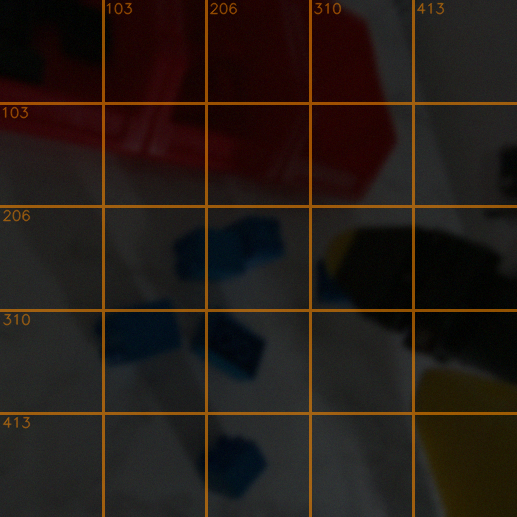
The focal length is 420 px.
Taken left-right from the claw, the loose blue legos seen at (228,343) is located 1.8 cm right.
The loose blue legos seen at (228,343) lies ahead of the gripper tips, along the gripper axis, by 15.9 cm.
